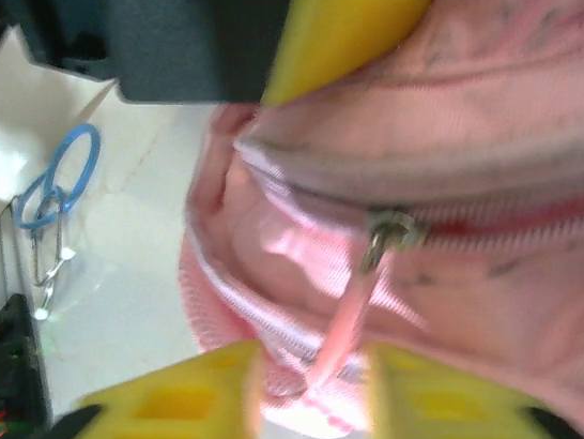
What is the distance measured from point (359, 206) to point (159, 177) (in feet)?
1.099

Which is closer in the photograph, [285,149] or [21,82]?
[285,149]

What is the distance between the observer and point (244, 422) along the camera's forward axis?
0.071 meters

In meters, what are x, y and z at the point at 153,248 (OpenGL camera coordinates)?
(-0.119, -0.025, -0.366)

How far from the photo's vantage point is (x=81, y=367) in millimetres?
362

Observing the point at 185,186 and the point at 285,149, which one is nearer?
the point at 285,149

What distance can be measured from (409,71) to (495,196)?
1.36 inches

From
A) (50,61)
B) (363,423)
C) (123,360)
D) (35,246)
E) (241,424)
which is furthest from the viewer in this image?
(35,246)

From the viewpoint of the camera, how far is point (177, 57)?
81 millimetres

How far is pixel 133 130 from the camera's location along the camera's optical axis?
1.589 feet

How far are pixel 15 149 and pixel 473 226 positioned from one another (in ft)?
2.204

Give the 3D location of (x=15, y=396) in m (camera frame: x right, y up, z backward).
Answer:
(-0.247, -0.159, -0.387)

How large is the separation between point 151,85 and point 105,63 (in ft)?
0.049

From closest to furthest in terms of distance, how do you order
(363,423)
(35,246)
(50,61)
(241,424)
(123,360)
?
(241,424), (50,61), (363,423), (123,360), (35,246)

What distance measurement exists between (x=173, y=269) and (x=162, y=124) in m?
0.181

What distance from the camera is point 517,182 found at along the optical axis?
3.28 inches

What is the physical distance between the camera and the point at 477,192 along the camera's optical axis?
8.8 cm

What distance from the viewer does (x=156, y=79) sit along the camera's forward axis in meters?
0.087

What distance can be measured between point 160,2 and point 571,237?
0.094 meters

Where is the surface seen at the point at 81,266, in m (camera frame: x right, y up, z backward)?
(-0.211, -0.047, -0.429)

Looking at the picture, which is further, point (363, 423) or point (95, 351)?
point (95, 351)

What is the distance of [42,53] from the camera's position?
91mm

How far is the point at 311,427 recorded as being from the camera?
15.0 cm
